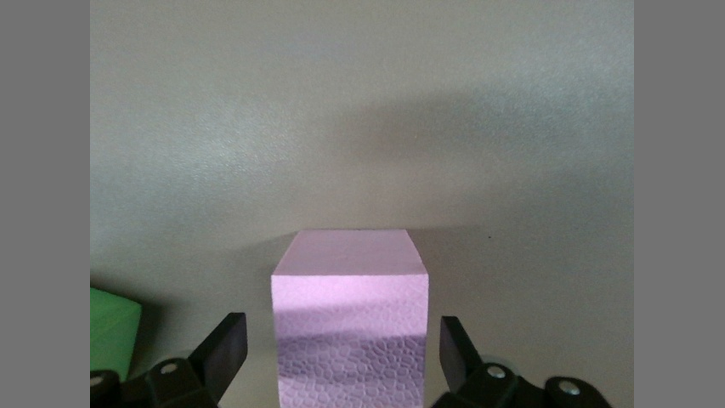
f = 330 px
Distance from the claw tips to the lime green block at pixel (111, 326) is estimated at 121mm.
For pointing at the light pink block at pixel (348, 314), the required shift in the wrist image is up.
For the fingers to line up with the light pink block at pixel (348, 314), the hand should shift 4mm right.
